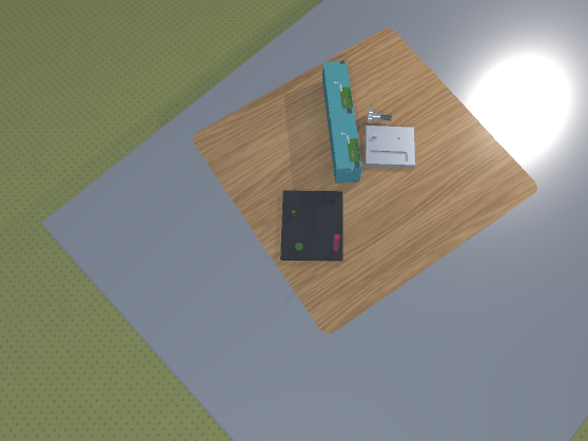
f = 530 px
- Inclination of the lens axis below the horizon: 68 degrees
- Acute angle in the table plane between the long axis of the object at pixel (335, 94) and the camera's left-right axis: 85 degrees
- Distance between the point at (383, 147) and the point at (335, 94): 12.8 cm
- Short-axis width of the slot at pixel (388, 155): 2.0 cm
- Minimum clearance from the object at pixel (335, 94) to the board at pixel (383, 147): 1.4 cm
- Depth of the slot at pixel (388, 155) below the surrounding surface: 0.3 cm
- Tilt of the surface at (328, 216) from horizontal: 0 degrees
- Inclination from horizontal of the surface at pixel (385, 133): 0 degrees
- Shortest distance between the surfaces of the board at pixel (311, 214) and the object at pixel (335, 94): 1.8 cm
